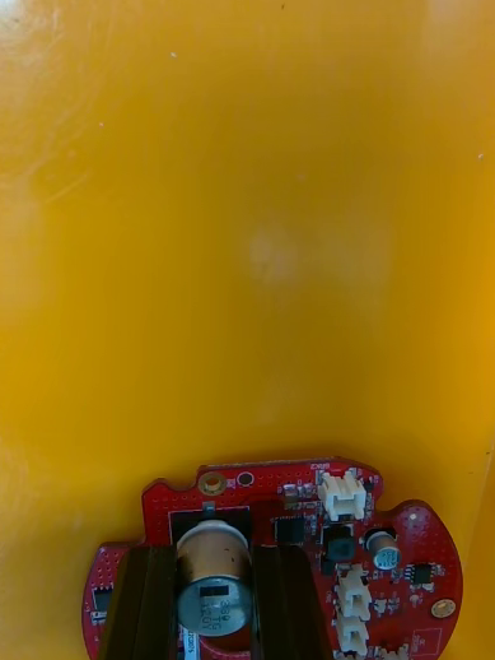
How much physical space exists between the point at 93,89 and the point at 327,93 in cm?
3.9

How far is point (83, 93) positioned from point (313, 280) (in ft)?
0.172

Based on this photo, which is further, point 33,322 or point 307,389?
point 307,389

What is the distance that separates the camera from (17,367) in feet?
0.292

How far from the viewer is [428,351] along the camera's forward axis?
0.373ft

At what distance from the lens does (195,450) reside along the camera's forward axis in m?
0.107

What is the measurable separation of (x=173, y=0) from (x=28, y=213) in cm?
4.0

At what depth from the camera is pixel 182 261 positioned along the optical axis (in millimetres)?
90

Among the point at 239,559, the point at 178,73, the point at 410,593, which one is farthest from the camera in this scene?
the point at 410,593

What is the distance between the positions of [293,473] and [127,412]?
3.8 centimetres

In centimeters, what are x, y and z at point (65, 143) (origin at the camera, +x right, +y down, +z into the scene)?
(-2.9, -3.0, 7.7)

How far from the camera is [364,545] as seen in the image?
0.114m

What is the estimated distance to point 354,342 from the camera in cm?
10.7

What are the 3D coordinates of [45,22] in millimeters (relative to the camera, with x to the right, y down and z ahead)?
(-30, -45, 70)

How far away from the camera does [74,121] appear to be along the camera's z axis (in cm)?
7.6

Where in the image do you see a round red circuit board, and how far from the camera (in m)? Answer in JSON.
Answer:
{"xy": [383, 567], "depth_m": 0.115}

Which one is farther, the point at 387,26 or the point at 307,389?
the point at 307,389

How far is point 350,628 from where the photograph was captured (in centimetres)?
11.2
